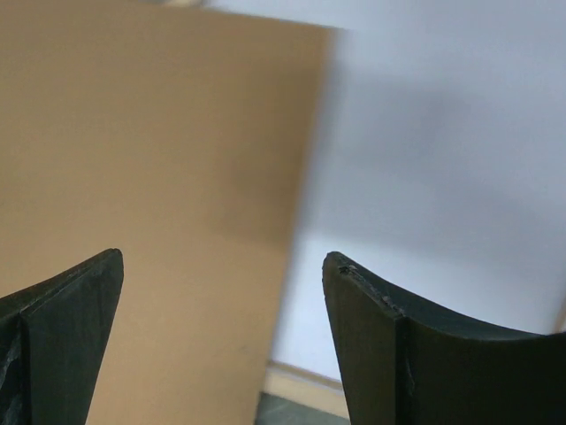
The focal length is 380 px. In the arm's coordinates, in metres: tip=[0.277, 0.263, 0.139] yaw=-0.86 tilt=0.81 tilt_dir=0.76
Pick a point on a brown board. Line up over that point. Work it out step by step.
Brown board: pixel (80, 127)
Where the gripper would land: (239, 227)
Error right in the picture ~ -0.114 m
Error up in the picture ~ 0.072 m
Picture right, in the arm's axes = (cos(yaw), sin(yaw)) = (cos(-0.86), sin(-0.86)) = (0.652, -0.758)
Picture up, in the arm's axes = (-sin(yaw), cos(yaw)) = (0.758, 0.652)
Move = error right * picture right + error up * picture up = -0.114 * (0.652, -0.758) + 0.072 * (0.758, 0.652) = (-0.020, 0.133) m
New position = tip + move = (0.277, 0.263) + (-0.020, 0.133) = (0.257, 0.396) m
Distance to move = sqrt((-0.020)**2 + 0.133**2) = 0.134 m
Already lined up (within 0.02 m)? 0.134 >= 0.02, so no
